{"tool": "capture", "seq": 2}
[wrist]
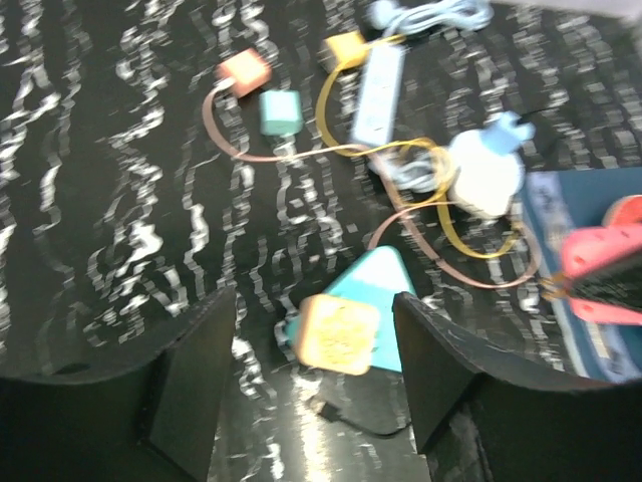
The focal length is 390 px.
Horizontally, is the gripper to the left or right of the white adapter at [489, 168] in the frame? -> left
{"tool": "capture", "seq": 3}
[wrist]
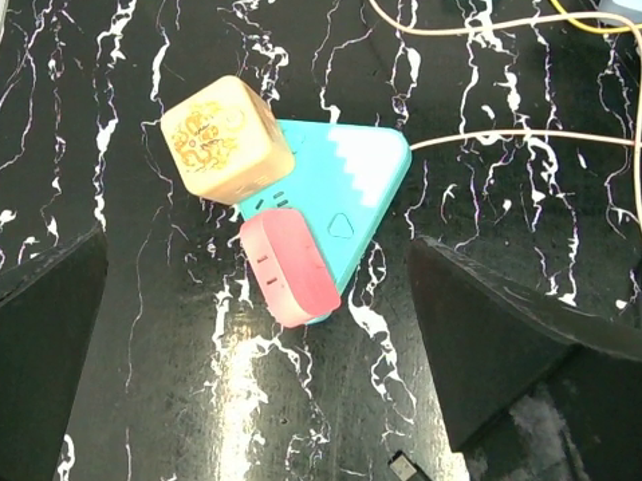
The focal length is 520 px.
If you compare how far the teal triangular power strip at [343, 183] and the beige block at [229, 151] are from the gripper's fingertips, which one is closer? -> beige block
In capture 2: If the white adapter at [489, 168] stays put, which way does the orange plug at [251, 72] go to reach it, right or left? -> right
